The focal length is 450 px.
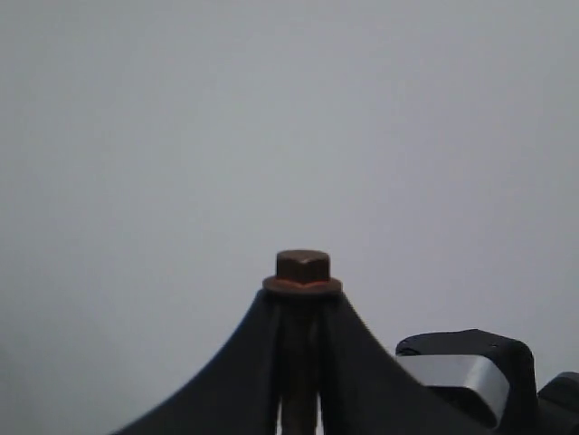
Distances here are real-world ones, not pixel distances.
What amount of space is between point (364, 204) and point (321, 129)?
4.52 inches

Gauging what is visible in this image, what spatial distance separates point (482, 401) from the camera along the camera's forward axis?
188 millimetres

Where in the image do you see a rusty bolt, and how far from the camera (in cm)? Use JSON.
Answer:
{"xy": [302, 269], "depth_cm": 10.7}

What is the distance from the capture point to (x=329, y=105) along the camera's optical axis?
0.588 meters

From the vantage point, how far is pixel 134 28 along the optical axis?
623mm

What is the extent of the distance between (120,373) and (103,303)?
12.2 cm

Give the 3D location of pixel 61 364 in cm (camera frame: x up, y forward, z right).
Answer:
(-27.7, 75.1, -38.1)

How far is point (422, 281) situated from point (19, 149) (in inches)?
24.58

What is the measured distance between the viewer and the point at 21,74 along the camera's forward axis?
0.656m

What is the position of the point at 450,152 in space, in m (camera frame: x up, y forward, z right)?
(0.057, 0.559, 0.199)

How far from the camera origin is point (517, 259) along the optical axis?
1.819ft

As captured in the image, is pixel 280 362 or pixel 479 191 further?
pixel 479 191

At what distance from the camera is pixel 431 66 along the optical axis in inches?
21.77

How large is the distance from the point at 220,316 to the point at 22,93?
439mm

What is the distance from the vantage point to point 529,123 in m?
0.532

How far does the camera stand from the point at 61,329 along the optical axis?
2.409 ft

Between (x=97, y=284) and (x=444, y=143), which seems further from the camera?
(x=97, y=284)

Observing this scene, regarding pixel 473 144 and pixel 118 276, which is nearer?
pixel 473 144
